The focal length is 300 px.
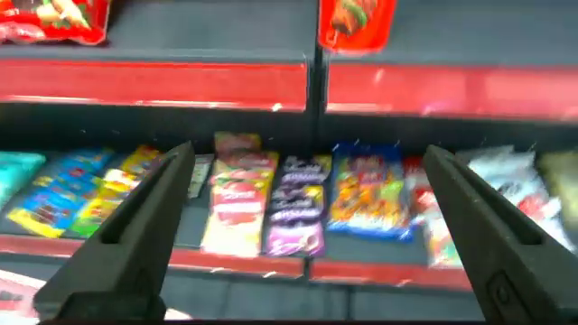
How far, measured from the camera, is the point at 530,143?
703mm

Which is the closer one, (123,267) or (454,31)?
(123,267)

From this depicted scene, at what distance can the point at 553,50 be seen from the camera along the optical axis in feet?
0.808

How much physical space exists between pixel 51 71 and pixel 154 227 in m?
0.294

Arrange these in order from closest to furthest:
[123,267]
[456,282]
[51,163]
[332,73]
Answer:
[123,267]
[332,73]
[456,282]
[51,163]

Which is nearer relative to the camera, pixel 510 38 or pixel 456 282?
pixel 510 38

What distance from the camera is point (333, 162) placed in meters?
0.669

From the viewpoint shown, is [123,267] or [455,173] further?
[455,173]

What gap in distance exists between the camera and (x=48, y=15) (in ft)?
0.939

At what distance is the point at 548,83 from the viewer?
240 mm

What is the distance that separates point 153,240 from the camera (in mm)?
87

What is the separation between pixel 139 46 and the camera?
11.07 inches

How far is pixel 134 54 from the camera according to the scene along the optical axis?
269 millimetres

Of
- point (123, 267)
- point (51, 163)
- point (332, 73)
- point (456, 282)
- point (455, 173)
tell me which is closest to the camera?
point (123, 267)

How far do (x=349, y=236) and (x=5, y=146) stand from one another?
0.952 metres

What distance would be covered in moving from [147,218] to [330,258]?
1.681 feet

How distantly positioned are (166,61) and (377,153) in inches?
20.72

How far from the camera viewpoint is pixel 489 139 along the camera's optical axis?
2.277 ft

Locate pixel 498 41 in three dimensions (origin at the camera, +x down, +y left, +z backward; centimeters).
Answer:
(-11.7, -18.7, -26.1)

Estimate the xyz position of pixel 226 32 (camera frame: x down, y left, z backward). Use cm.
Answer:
(-14.4, 6.6, -30.1)

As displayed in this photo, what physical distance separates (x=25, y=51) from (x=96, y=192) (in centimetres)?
46.6

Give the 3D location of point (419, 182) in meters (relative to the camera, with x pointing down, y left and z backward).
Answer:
(0.025, -0.281, -0.637)

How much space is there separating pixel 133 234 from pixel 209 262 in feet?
1.782
